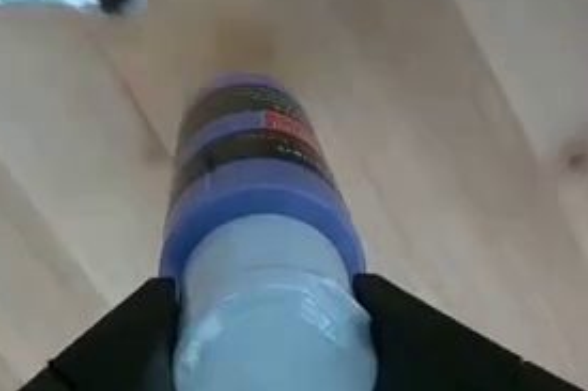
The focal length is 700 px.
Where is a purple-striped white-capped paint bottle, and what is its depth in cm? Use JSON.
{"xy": [274, 362], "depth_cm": 9.3}
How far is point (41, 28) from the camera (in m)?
0.19
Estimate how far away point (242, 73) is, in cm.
17.4
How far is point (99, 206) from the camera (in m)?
0.21
